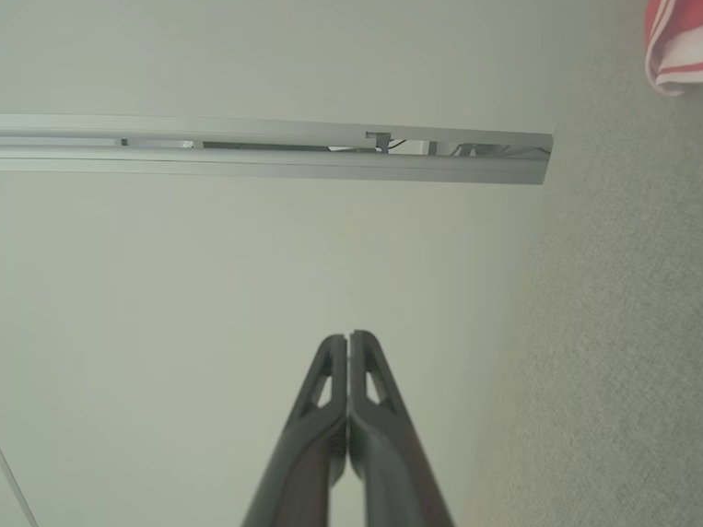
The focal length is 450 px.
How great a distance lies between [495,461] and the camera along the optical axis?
1.409 feet

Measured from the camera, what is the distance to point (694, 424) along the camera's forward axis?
176mm

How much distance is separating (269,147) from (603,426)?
0.567m

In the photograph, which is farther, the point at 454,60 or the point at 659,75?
the point at 454,60

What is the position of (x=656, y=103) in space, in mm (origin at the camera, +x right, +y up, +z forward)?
(147, 77, 225)

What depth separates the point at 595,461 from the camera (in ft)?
0.800

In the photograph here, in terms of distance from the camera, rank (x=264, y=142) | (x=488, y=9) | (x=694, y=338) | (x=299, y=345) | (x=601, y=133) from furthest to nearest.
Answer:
(x=299, y=345)
(x=264, y=142)
(x=488, y=9)
(x=601, y=133)
(x=694, y=338)

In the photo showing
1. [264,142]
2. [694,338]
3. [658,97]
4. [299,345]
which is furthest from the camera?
[299,345]

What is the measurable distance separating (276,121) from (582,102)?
1.407 feet

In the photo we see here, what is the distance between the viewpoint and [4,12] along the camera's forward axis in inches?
22.98

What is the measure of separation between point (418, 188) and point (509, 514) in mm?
447

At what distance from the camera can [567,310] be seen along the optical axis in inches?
11.69

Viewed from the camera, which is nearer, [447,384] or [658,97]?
[658,97]

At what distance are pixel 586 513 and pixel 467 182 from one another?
1.638 ft

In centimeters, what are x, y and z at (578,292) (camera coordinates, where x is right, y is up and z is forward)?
(14.3, -1.9, 28.6)

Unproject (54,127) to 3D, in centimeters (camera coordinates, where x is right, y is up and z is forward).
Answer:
(-41.1, 18.8, 63.3)

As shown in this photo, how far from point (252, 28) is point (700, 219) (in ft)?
1.852

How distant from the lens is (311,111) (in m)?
0.638

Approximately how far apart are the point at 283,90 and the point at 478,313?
17.86 inches

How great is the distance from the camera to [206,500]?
95.2 centimetres

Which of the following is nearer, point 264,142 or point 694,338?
point 694,338

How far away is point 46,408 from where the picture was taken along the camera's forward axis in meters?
0.855

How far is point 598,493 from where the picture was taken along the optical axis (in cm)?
23.7
